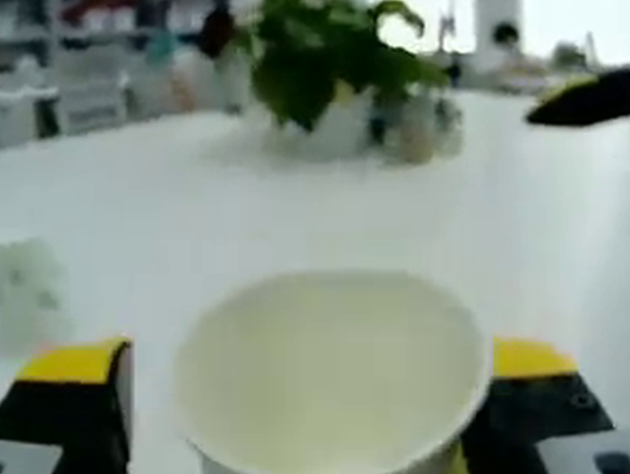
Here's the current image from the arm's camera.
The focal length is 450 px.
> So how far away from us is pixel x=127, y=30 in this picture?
Around 4.83 metres.
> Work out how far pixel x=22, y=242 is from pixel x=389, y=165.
0.59 metres
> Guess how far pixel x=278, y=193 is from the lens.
0.61 metres.
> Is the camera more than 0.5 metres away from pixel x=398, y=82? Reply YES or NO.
YES.
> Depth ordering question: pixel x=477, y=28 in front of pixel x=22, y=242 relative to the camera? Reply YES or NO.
NO.
